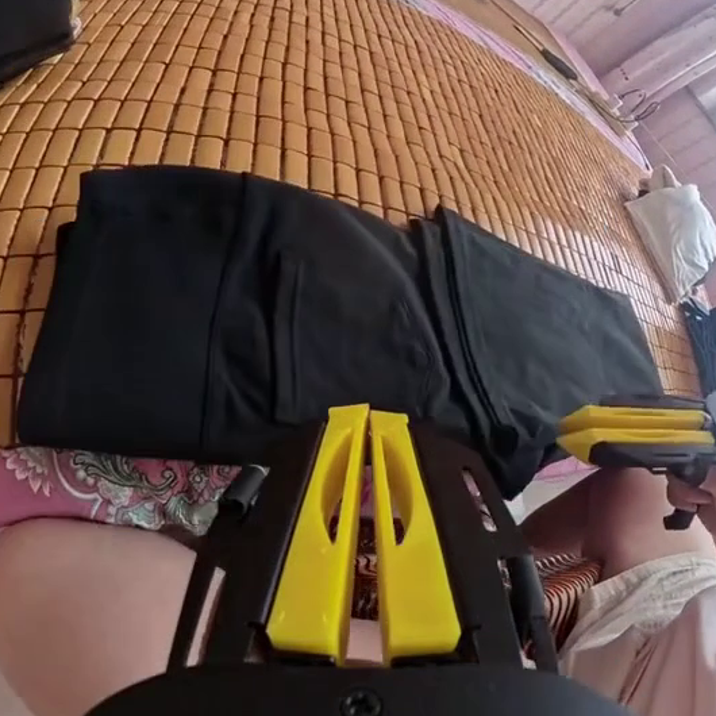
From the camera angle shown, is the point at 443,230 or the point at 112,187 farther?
the point at 443,230

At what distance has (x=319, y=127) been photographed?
330mm

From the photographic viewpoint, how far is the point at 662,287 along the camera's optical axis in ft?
2.17

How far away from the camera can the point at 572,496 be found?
0.53m

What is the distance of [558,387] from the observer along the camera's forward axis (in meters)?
0.35

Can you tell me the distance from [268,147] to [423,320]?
0.20 metres

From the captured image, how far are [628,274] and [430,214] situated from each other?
461 millimetres

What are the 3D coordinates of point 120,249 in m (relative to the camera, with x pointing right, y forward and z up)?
(-0.134, 0.191, 0.065)

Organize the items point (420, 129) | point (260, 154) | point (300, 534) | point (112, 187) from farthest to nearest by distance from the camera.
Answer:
point (420, 129) → point (260, 154) → point (112, 187) → point (300, 534)

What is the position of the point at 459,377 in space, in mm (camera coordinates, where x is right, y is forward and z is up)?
(78, 285, -14)

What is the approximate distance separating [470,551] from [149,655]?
177 millimetres

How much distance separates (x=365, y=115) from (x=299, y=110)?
8.2cm

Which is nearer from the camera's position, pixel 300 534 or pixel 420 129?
pixel 300 534

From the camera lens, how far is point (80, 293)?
17.5 centimetres

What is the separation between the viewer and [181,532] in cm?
21.5

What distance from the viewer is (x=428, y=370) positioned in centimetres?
27.5

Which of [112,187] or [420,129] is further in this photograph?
[420,129]

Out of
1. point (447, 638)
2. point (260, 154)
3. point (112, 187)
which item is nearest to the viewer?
point (447, 638)

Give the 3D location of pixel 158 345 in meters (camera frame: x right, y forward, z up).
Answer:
(-0.104, 0.185, 0.009)

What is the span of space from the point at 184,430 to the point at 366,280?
0.520 feet

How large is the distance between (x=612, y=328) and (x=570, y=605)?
353 mm

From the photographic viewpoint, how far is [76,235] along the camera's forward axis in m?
0.18

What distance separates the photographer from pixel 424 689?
41 millimetres
